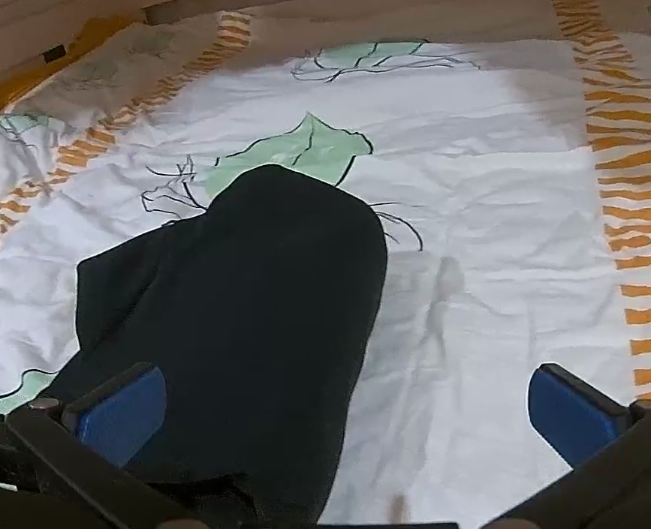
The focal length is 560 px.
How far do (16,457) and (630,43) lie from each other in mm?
982

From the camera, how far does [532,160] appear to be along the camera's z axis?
53.0 cm

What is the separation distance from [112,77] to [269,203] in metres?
0.89

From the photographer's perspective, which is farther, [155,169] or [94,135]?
[94,135]

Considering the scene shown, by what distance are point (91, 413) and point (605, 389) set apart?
0.27m

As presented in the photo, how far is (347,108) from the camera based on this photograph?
75.6 centimetres

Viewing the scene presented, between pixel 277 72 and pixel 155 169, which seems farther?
pixel 277 72

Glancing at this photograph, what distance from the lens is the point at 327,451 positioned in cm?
25.4

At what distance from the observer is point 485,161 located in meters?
0.55

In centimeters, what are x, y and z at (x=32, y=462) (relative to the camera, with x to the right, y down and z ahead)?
(-4.5, 3.0, 7.4)

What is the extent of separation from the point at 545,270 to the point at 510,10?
83.9 cm

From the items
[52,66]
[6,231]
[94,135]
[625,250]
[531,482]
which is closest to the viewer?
[531,482]

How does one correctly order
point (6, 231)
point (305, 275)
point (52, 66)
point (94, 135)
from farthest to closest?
point (52, 66), point (94, 135), point (6, 231), point (305, 275)

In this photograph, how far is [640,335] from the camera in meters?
0.30

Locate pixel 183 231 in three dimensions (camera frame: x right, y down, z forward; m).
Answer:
(-0.099, -0.023, 0.384)

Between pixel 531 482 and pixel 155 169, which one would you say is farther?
pixel 155 169

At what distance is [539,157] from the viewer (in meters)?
0.53

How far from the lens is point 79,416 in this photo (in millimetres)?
90

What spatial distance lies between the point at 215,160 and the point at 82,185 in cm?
19.7

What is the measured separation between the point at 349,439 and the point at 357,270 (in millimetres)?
103

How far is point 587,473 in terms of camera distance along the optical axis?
0.07 meters

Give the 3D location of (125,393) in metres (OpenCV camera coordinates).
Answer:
(-0.040, 0.026, 0.105)

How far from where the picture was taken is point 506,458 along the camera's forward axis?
0.852ft
